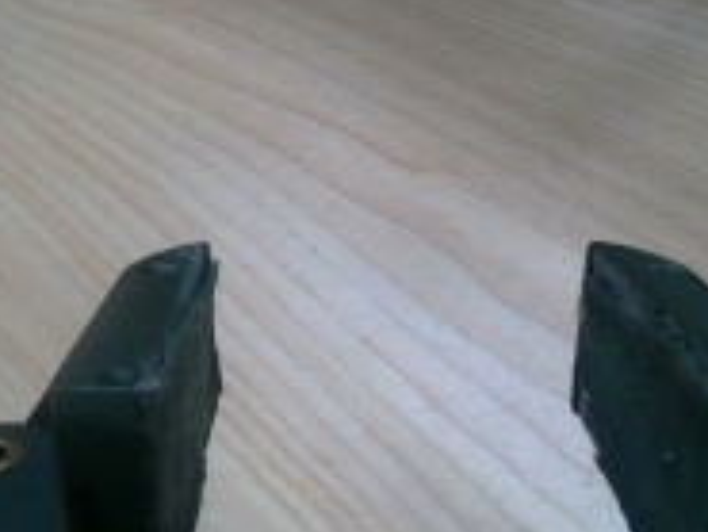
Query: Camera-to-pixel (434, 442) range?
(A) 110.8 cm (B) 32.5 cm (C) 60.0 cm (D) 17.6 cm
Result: (D)
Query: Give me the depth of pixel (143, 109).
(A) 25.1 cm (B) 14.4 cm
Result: (A)
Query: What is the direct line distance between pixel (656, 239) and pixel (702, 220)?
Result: 1.1 cm
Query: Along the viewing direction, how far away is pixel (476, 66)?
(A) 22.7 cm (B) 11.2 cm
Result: (A)
